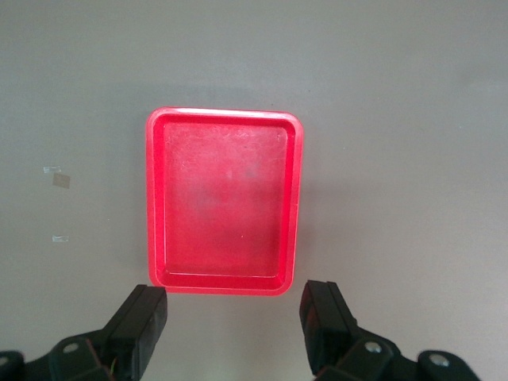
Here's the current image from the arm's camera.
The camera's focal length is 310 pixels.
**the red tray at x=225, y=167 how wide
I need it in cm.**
About 26.3 cm.

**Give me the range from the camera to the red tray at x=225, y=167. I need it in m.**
Roughly 0.552 m from the viewpoint.

